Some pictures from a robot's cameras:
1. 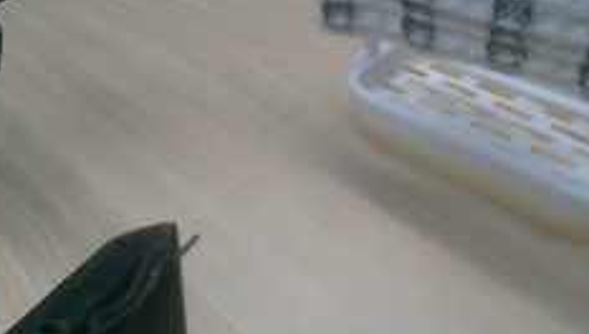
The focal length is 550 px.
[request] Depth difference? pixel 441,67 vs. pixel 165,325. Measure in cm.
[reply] 21
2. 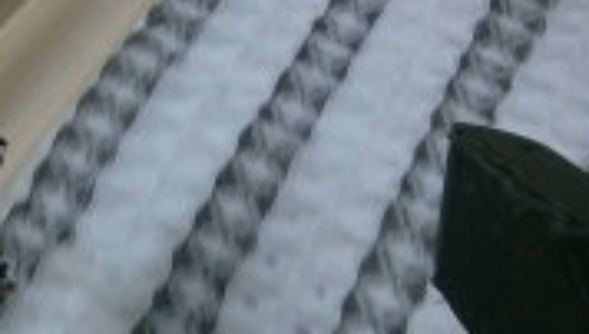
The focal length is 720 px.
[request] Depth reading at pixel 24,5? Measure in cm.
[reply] 18
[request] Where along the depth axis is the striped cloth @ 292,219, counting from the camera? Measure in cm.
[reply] 17
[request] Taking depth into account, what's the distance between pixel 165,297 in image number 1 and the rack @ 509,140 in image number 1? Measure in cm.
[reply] 21
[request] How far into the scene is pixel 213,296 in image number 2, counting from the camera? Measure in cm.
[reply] 15
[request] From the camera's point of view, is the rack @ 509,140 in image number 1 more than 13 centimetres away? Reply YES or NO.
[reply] YES
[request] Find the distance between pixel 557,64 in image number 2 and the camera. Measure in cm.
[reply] 20
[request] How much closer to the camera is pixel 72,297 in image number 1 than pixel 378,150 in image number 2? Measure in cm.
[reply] 10
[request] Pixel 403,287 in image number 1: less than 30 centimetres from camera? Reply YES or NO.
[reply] YES
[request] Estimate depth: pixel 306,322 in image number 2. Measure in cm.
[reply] 16
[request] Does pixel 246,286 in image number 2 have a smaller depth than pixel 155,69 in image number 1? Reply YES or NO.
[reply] YES
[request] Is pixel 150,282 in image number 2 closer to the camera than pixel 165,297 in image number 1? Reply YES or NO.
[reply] NO
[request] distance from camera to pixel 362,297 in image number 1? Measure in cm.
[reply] 22
